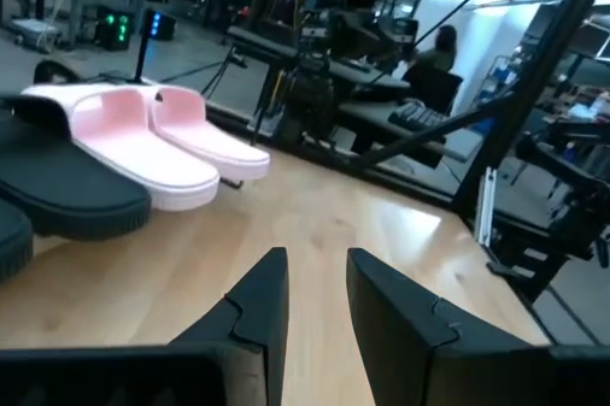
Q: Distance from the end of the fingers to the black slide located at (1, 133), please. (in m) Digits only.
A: 0.316
